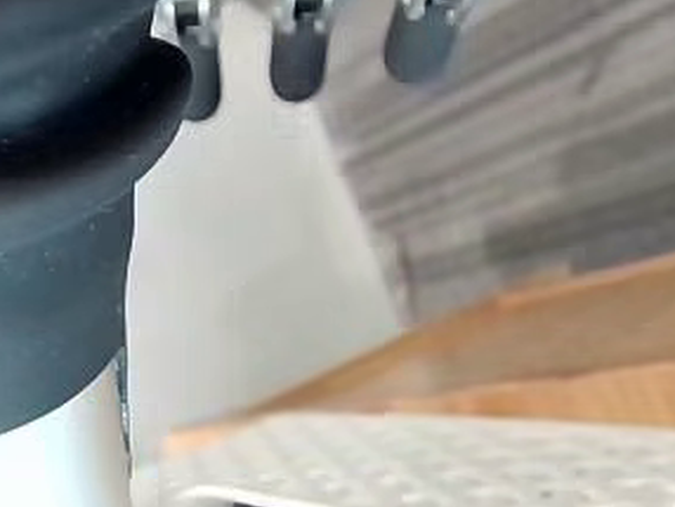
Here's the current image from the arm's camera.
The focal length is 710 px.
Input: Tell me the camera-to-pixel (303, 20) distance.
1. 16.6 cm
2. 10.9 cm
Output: 1.
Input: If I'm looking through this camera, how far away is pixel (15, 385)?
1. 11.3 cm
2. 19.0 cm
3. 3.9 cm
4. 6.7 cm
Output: 4.
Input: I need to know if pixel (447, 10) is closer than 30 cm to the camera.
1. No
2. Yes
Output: 2.
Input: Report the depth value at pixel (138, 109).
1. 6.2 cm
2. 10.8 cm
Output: 1.
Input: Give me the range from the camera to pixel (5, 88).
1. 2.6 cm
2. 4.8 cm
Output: 2.
